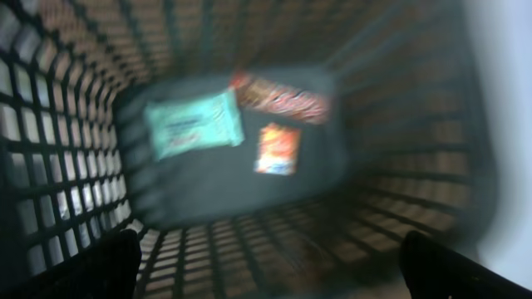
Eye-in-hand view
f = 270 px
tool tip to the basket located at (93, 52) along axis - 9.0 in.
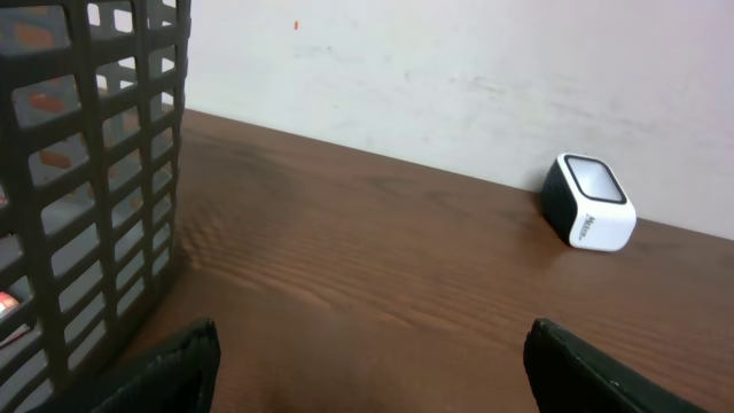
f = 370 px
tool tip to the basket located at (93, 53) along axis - 3.2 in.
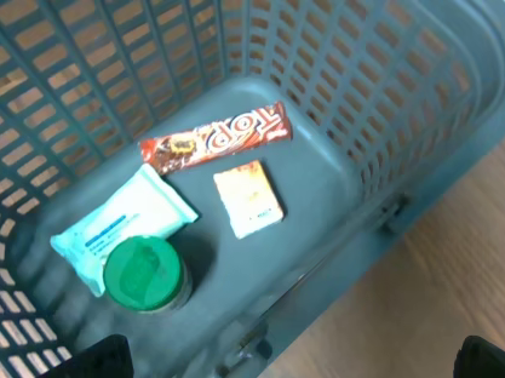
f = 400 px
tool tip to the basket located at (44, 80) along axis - 10.3 in.
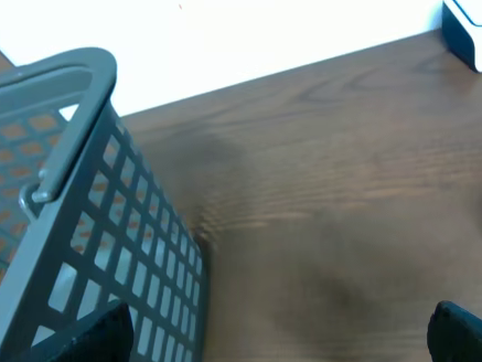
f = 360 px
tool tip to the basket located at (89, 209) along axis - 5.2 in.
